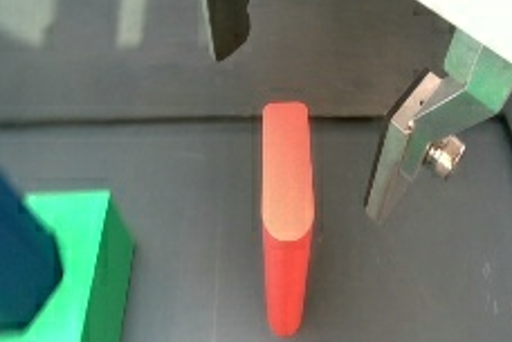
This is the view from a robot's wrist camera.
(1) Set the gripper width for the red block @ [288, 210]: how wide is it? (in cm)
Solution: 2.2 cm
(2) Say the depth of the red block @ [288, 210]. (in cm)
Solution: 15.9 cm
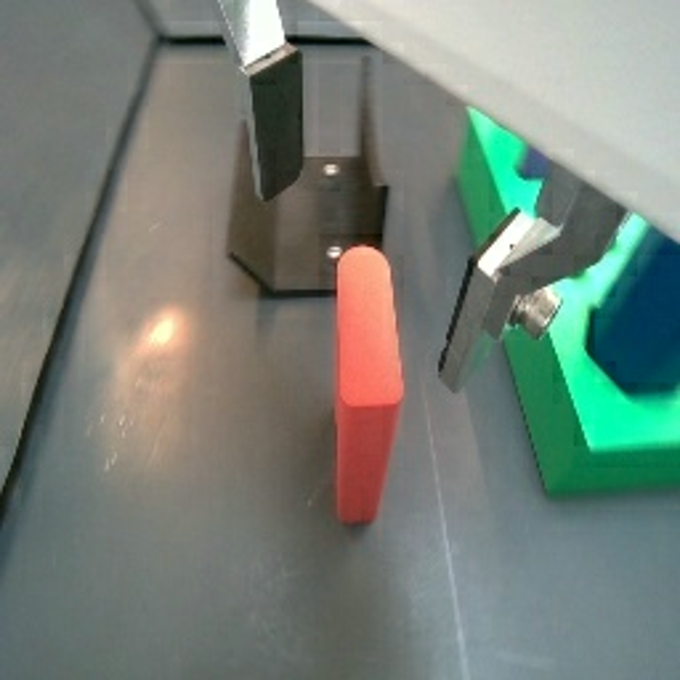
(3) Say the depth of the green board @ [585, 434]. (in cm)
Solution: 20.7 cm
